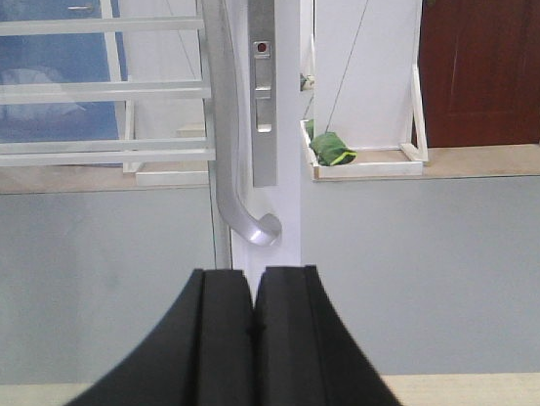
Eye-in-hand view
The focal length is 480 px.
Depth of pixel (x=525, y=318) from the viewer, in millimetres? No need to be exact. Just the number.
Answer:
1616
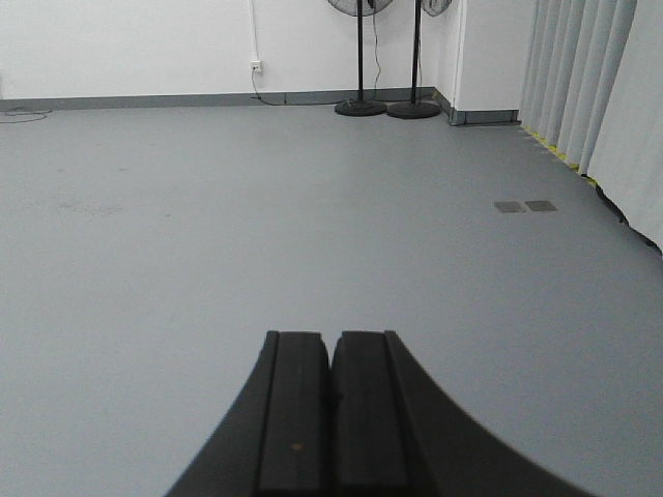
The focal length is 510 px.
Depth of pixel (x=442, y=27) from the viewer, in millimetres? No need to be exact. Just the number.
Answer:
3630
